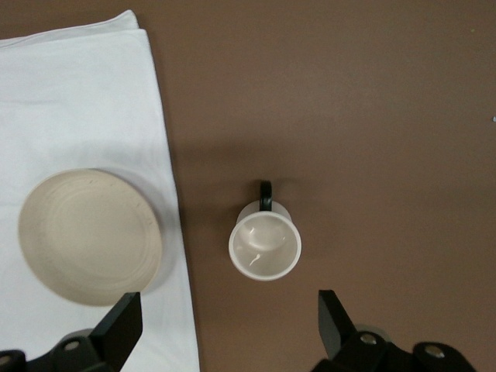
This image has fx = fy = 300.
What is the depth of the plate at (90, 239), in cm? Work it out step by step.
True span ≈ 21.7 cm
Opposite edges: (29, 265), (150, 207)
Apparent span = √((150 − 29)² + (265 − 207)²) = 134 px
Distance = focal length × true span ÷ apparent span = 300 × 21.7 ÷ 134 = 48.6 cm
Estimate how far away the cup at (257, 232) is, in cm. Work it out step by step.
True span ≈ 11.0 cm
Opposite edges: (243, 209), (283, 275)
Apparent span = √((283 − 243)² + (275 − 209)²) = 77 px
Distance = focal length × true span ÷ apparent span = 300 × 11.0 ÷ 77 = 42.9 cm
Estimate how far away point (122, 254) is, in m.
0.477
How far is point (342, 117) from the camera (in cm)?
43.4
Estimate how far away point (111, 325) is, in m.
0.118
